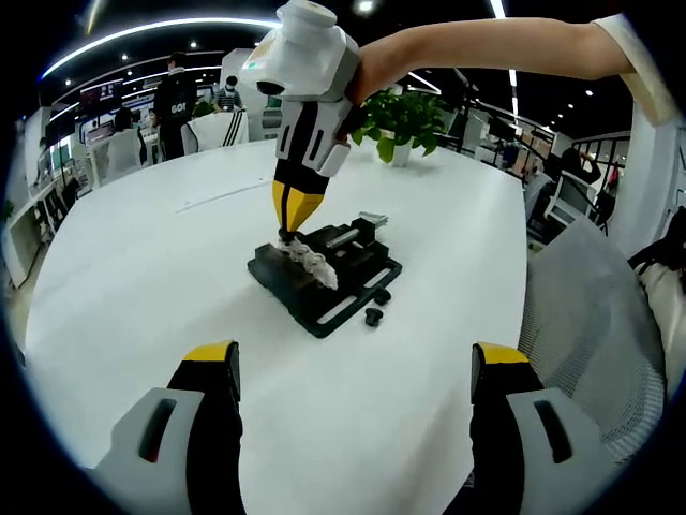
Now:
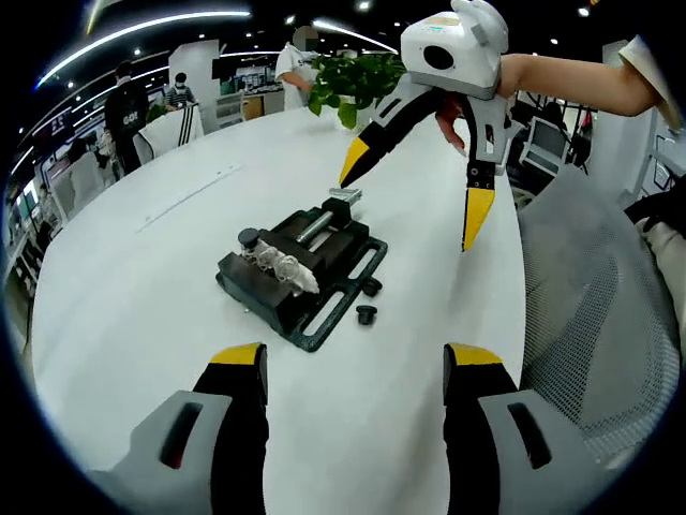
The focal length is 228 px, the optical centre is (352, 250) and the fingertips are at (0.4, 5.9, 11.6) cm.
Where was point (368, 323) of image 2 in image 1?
[373, 324]
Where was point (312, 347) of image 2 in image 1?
[321, 334]
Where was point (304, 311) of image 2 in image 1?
[321, 304]
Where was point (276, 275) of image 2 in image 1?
[304, 267]
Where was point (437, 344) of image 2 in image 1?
[436, 353]
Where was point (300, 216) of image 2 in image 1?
[330, 229]
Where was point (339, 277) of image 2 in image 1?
[355, 283]
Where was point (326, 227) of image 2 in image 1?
[351, 242]
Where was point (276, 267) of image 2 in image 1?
[305, 261]
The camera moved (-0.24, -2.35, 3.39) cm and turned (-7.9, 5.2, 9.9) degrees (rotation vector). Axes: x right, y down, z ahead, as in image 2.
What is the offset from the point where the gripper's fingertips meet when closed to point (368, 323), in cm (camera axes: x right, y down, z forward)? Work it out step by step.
Match in image 1: (373, 324)
Lens distortion: small
Corrected for the turn = (373, 324) rotated by (7.9, -5.2, -9.9) degrees = (361, 288)
Disparity in y = 288 − 323 = -35 px
Pixels from centre = 288 − 250 = 38 px
Depth = (focal length × move down − pixels from centre × move ahead) ÷ disparity = (228 × (-2.35) − 38 × 3.39) ÷ (-35) = (-535.8 − 128.82) ÷ (-35) = -664.62 ÷ (-35) = 19.0 cm
Right of the camera ≈ 1.4 cm
Down from the camera ≈ 6.4 cm
Offset = (right, down, depth) − fingertips = (1.4, 6.4, 19.0) − (0.4, 5.9, 11.6) = (1.0, 0.5, 7.4) cm
Is that point where the fingertips would close? no
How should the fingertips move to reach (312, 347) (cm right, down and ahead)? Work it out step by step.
Match in image 1: (321, 334)
Lens distortion: small
Corrected for the turn = (321, 334) rotated by (7.9, -5.2, -9.9) degrees = (313, 306)
Disparity in y = 306 − 347 = -41 px
Pixels from centre = 306 − 250 = 56 px
Depth = (focal length × move down − pixels from centre × move ahead) ÷ disparity = (228 × (-2.35) − 56 × 3.39) ÷ (-41) = (-535.8 − 189.84) ÷ (-41) = -725.64 ÷ (-41) = 17.7 cm
Right of the camera ≈ -3.3 cm
Down from the camera ≈ 8.1 cm
Offset = (right, down, depth) − fingertips = (-3.3, 8.1, 17.7) − (0.4, 5.9, 11.6) = (-3.7, 2.2, 6.1) cm
Is that point where the fingertips would close? no
